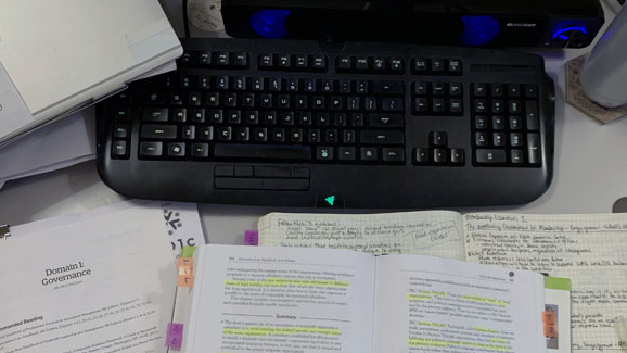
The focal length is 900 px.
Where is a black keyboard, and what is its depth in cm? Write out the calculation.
Location: (334, 127)
Edges: (97, 134), (552, 124)
Apparent size = sqrt((552 - 97)^2 + (134 - 124)^2) = 455 px
Actual size ≈ 44.7 cm
Distance from the camera = focal length * actual size / apparent size = 900 * 44.7 / 455 = 88.4 cm
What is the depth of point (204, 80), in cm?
89.4
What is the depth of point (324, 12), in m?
0.91
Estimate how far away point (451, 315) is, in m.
0.81
